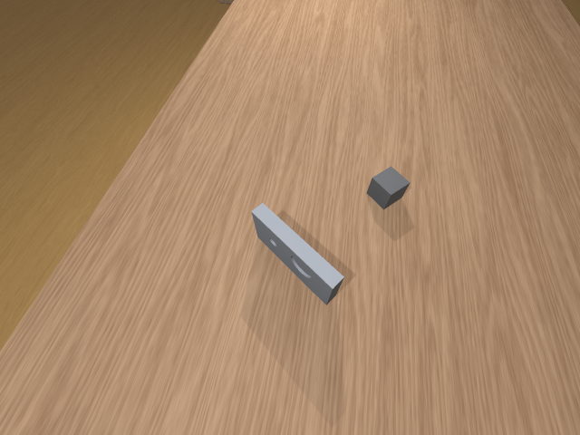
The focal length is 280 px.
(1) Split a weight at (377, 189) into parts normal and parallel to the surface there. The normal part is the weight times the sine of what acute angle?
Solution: Approximately 1 degree
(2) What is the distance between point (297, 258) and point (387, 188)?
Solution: Approximately 0.20m
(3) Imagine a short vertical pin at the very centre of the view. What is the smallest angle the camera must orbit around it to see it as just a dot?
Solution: Approximately 31 degrees
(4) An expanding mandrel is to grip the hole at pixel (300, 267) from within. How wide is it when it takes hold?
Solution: Approximately 0.04m
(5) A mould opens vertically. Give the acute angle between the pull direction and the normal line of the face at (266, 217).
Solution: Approximately 1 degree
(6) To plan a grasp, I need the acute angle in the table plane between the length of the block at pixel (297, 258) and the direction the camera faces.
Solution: Approximately 42 degrees
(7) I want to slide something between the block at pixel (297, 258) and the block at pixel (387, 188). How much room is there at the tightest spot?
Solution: Approximately 0.17m
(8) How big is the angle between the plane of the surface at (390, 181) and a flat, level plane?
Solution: Approximately 0 degrees
